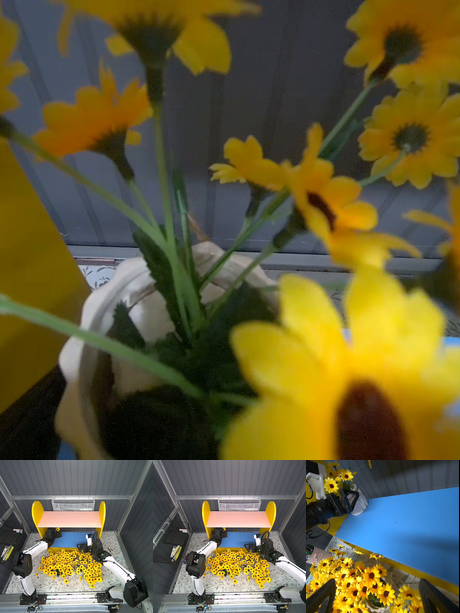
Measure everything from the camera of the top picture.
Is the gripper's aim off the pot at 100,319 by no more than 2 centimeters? No.
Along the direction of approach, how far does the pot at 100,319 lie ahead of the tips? ~0.008 meters.
